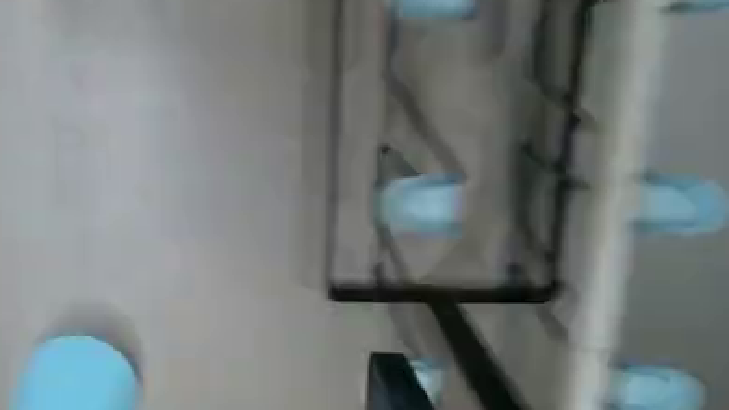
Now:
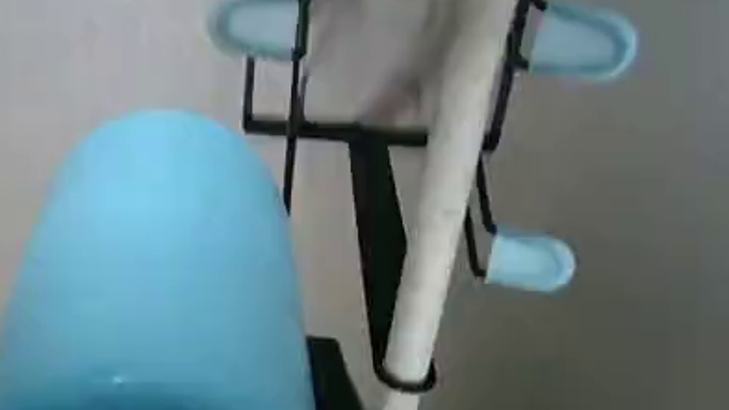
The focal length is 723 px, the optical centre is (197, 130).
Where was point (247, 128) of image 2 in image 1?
[334, 298]
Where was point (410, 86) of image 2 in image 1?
[472, 250]
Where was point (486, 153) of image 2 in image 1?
[545, 305]
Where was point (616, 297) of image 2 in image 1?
out of view
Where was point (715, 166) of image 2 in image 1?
out of view
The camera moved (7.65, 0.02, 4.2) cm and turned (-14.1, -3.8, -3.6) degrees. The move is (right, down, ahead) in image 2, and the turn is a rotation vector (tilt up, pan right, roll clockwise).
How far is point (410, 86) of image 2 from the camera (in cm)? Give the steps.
In image 1: (472, 250)
Lens distortion: small
With the camera's turn undone = (472, 250) rotated by (14.1, 3.8, 3.6) degrees = (522, 91)
Parallax in x = 522 − 410 = 112 px
Pixels from centre = 522 − 197 = 325 px
Depth = (focal length × move right − pixels from centre × move ahead) ÷ parallax = (723 × 7.65 − 325 × 4.2) ÷ 112 = (5530.95 − 1365) ÷ 112 = 4165.95 ÷ 112 = 37.2 cm
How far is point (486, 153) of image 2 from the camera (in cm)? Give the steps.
In image 1: (545, 305)
Lens distortion: small
With the camera's turn undone = (545, 305) rotated by (14.1, 3.8, 3.6) degrees = (587, 149)
Parallax in x = 587 − 486 = 101 px
Pixels from centre = 587 − 197 = 390 px
Depth = (focal length × move right − pixels from centre × move ahead) ÷ parallax = (723 × 7.65 − 390 × 4.2) ÷ 101 = (5530.95 − 1638) ÷ 101 = 3892.95 ÷ 101 = 38.5 cm
